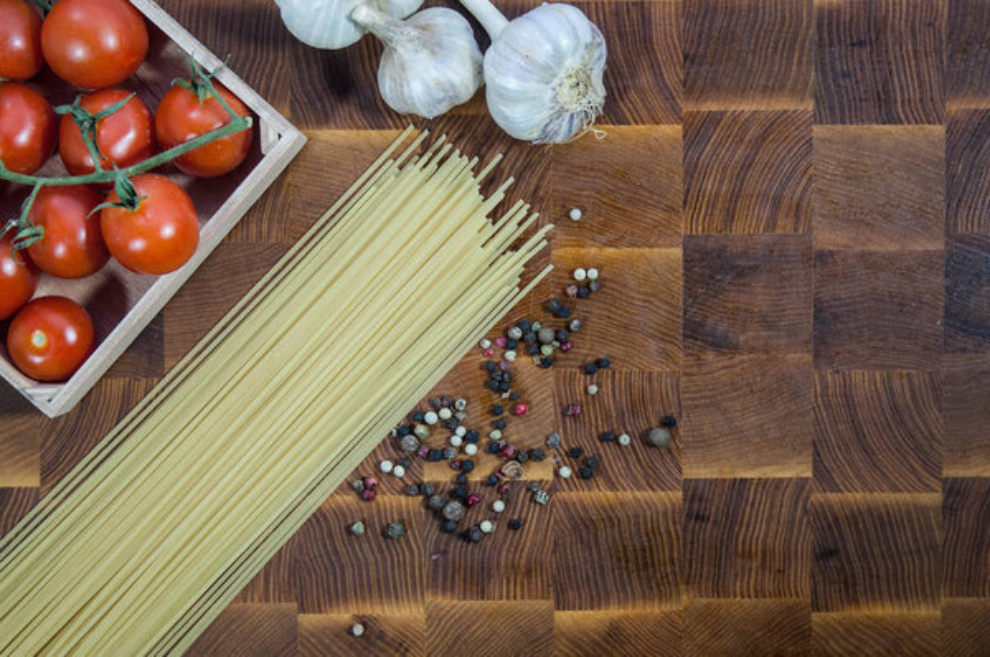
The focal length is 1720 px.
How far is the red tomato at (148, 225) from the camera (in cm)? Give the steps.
Endpoints: (100, 225), (200, 225)
Physical size ≈ 4.0 cm
Size in the image = 200 - 100 = 100 px
Distance = focal length * physical size / size in the image = 1720 * 4.0 / 100 = 68.8 cm
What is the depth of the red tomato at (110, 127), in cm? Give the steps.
Endpoints: (59, 131), (153, 131)
Physical size ≈ 3.8 cm
Size in the image = 153 - 59 = 94 px
Distance = focal length * physical size / size in the image = 1720 * 3.8 / 94 = 69.5 cm
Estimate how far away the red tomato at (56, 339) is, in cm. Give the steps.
Endpoints: (6, 338), (95, 338)
Physical size ≈ 3.7 cm
Size in the image = 95 - 6 = 89 px
Distance = focal length * physical size / size in the image = 1720 * 3.7 / 89 = 71.5 cm
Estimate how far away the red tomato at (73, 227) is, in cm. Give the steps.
Endpoints: (68, 185), (68, 279)
Physical size ≈ 3.8 cm
Size in the image = 279 - 185 = 94 px
Distance = focal length * physical size / size in the image = 1720 * 3.8 / 94 = 69.5 cm
